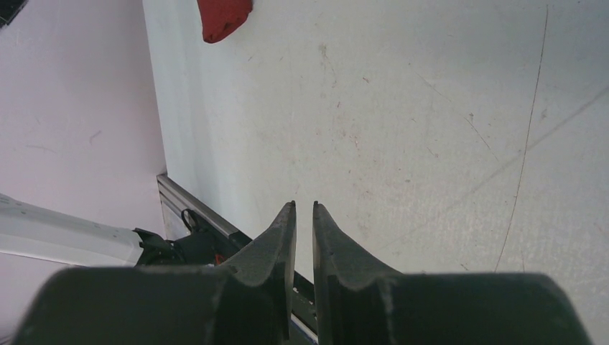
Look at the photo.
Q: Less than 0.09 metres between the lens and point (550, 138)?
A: No
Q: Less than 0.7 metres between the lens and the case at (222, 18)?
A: Yes
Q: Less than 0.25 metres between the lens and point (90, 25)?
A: No
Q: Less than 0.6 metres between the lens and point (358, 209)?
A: Yes
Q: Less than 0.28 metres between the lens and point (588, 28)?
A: Yes
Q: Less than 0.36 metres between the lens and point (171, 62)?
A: No
